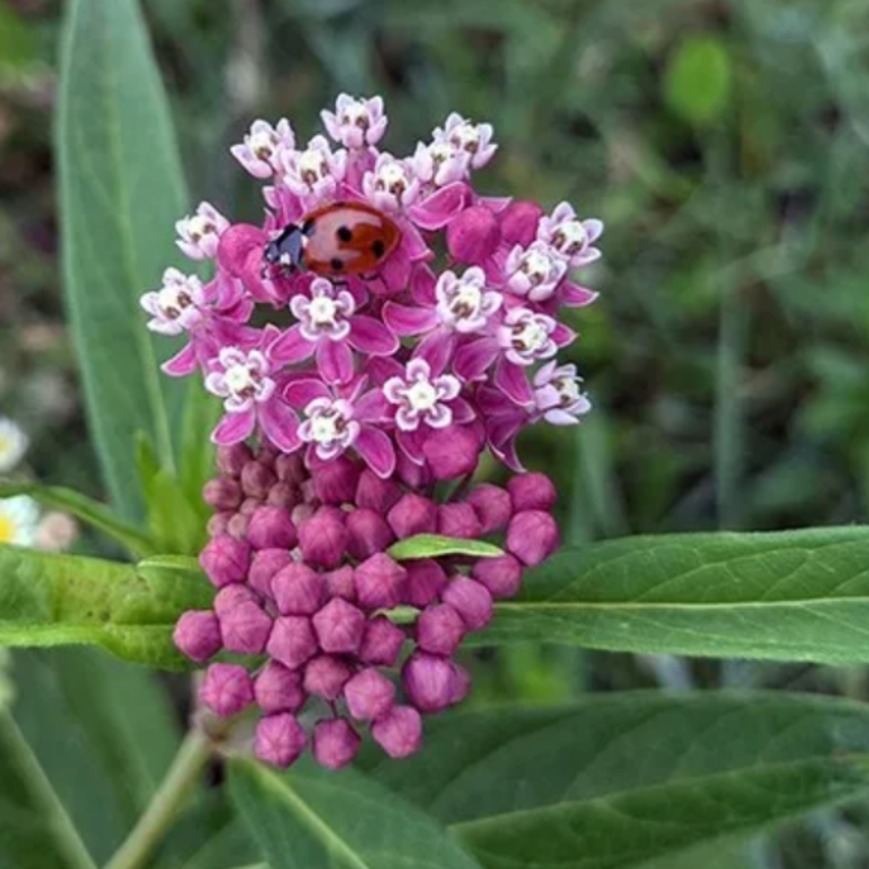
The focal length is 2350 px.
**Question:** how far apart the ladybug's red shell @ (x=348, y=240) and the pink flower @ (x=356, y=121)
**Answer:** approx. 0.5 inches

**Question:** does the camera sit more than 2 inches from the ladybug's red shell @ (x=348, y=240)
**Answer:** yes

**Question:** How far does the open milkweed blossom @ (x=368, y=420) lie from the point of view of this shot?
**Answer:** approx. 5.7 inches

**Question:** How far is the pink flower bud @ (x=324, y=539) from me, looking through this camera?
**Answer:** approx. 5.6 inches

